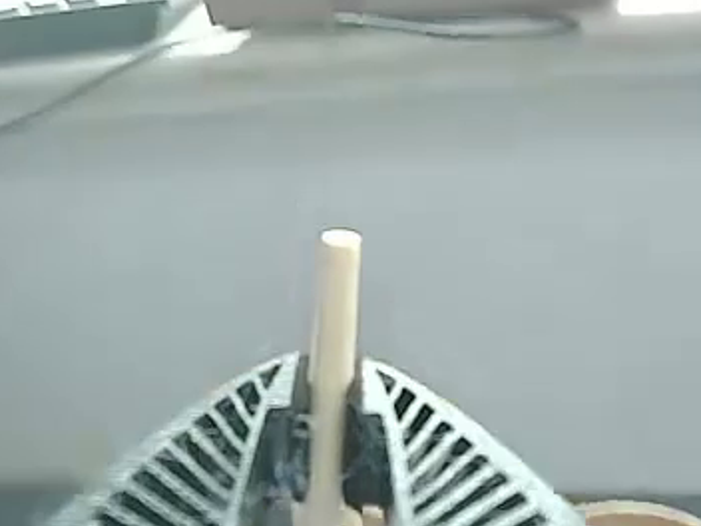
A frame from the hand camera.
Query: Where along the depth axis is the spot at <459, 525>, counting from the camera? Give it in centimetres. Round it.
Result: ~10 centimetres
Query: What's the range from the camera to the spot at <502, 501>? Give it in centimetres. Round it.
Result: ~10 centimetres
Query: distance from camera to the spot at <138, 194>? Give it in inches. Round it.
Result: ~19 inches
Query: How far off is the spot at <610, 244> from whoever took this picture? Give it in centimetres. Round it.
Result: ~43 centimetres
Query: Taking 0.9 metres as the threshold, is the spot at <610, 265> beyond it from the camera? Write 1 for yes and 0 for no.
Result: 0
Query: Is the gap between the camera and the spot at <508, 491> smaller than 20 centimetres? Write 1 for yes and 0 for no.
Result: 1
